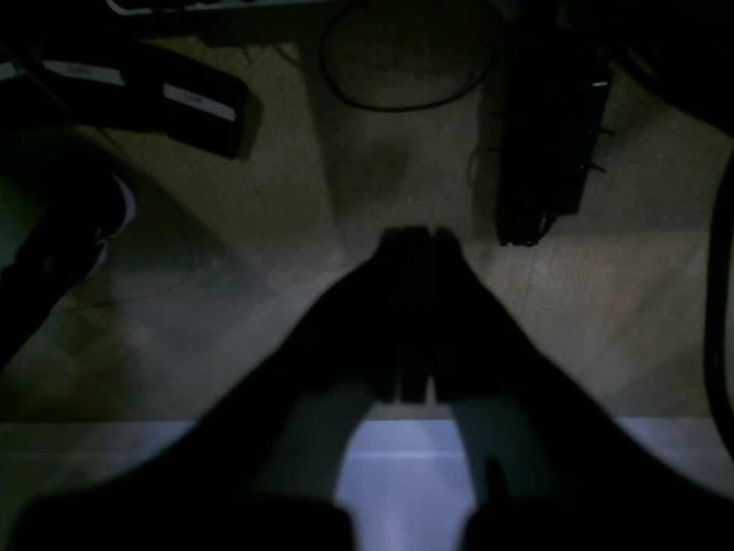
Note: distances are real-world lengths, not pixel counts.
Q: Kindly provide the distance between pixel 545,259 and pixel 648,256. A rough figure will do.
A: 190 millimeters
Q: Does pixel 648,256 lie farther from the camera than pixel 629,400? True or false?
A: False
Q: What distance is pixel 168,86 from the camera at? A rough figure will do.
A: 578 millimeters
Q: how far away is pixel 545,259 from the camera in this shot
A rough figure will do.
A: 752 millimeters
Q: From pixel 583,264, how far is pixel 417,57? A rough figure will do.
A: 481 millimeters
